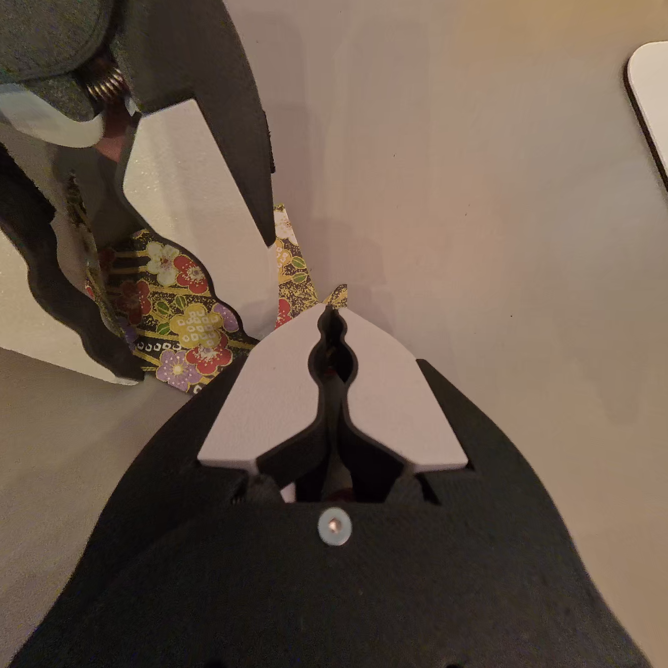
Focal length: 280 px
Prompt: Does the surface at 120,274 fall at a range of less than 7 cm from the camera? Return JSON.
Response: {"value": false}

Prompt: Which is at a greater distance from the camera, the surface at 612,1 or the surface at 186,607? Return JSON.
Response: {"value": "surface at 612,1"}

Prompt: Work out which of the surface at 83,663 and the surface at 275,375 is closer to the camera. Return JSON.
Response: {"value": "surface at 83,663"}

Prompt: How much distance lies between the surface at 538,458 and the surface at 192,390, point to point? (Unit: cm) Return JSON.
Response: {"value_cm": 17.8}

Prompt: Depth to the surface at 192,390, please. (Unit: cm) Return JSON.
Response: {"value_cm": 13.3}

